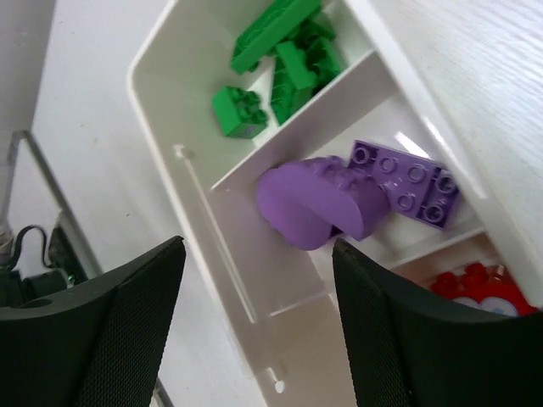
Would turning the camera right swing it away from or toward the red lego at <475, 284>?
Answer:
Toward.
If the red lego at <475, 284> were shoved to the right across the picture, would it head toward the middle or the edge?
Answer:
The edge.
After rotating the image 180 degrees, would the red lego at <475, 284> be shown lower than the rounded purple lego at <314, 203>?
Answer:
No.
